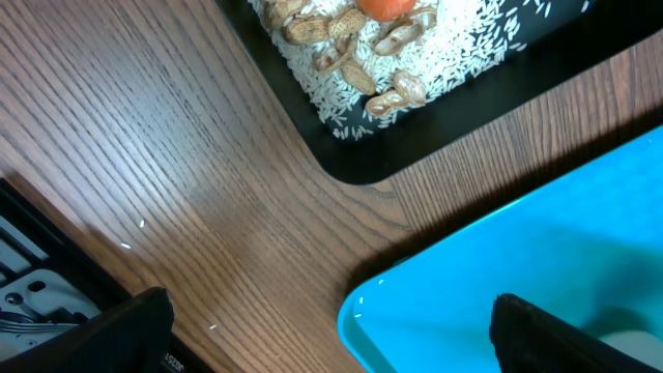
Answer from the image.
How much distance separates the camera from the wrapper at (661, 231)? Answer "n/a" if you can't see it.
n/a
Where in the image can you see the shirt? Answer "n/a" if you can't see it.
n/a
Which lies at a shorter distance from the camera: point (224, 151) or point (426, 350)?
Point (224, 151) is closest.
